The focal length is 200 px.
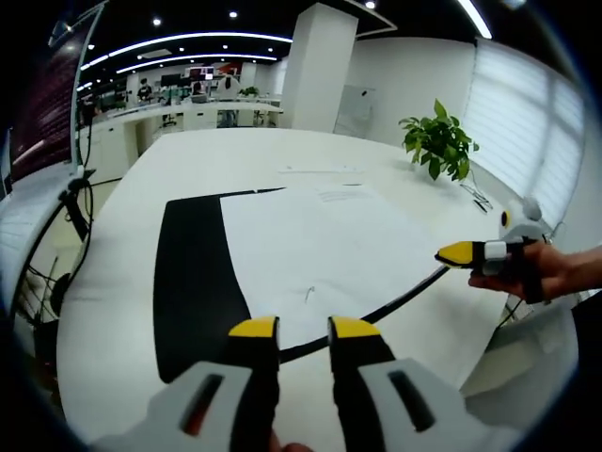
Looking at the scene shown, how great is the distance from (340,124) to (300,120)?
1178 mm

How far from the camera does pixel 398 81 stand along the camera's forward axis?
2135mm

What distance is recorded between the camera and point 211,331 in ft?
0.549

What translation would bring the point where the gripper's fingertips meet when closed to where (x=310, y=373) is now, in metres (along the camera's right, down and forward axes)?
(0.004, 0.083, 0.037)

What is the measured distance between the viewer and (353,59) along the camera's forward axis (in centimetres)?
269.7

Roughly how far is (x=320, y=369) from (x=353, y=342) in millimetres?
116

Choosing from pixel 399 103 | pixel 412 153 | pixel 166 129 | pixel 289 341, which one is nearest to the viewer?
pixel 289 341

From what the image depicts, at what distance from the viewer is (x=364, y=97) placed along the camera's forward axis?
269.8 cm

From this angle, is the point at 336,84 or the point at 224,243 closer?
the point at 224,243

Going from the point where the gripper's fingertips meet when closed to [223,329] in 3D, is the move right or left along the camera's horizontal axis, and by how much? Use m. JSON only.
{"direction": "left", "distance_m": 0.086}

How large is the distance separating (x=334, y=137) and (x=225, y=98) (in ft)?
12.318

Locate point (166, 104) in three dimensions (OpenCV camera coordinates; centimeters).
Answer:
(-375.6, -333.2, 366.0)

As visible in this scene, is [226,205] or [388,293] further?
[226,205]

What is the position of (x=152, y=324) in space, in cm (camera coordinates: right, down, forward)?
(-16.5, 10.7, 15.0)

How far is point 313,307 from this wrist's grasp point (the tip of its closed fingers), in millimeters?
100

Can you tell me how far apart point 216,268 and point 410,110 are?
3009 mm

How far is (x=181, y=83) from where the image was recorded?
3505 mm

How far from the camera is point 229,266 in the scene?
23.9 centimetres

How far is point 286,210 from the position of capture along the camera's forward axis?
0.352 metres

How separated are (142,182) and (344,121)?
12.044 ft

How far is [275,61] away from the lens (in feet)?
18.315

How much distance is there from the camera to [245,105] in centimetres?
216.2

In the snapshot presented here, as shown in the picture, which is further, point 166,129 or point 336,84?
point 166,129

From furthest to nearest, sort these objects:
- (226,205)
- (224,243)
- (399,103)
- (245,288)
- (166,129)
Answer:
(166,129), (399,103), (226,205), (224,243), (245,288)

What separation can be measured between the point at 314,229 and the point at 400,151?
4.215 ft

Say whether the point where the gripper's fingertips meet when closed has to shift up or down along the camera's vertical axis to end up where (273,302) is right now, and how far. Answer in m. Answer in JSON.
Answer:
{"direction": "down", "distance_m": 0.027}

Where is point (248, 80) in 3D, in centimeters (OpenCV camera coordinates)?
(-209.2, -556.0, 587.7)
